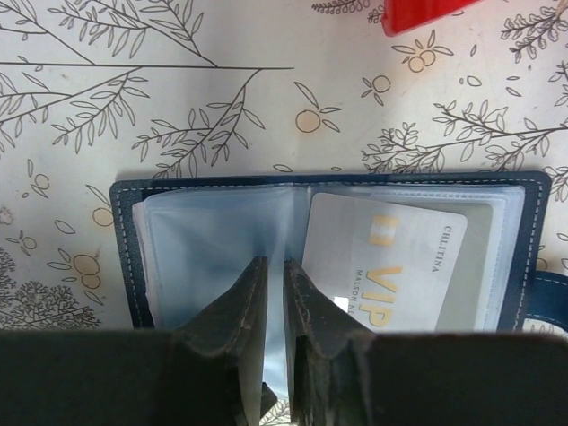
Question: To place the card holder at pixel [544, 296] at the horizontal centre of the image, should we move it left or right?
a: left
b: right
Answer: a

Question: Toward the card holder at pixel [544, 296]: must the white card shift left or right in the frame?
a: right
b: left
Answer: a

